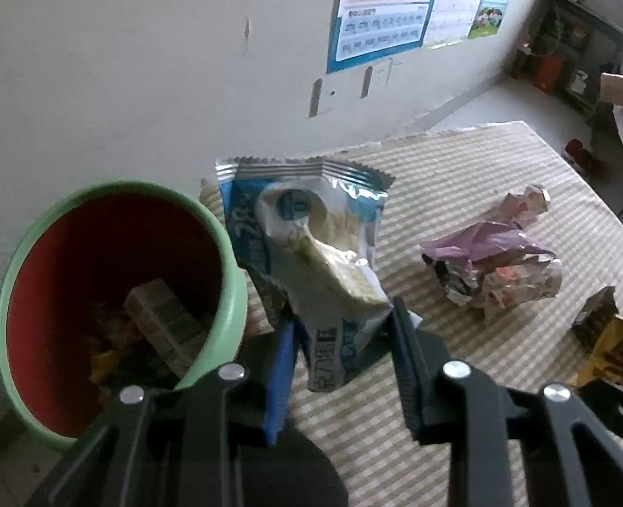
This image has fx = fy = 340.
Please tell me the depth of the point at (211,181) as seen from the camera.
Roughly 13.2 inches

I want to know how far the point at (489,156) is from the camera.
Roughly 16.2 inches

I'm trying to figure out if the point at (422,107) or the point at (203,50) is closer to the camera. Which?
The point at (203,50)

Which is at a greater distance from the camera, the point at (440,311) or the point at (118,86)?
The point at (118,86)

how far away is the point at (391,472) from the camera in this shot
Roughly 7.7 inches

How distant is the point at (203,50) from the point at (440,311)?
Roughly 17.4 inches

